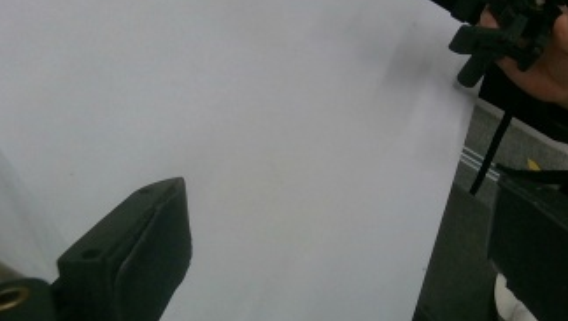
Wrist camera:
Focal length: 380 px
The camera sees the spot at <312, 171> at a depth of 31.8 cm.
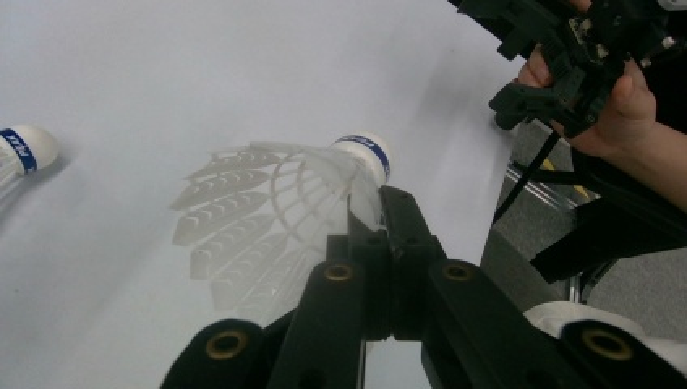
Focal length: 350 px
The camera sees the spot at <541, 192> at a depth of 145.4 cm.
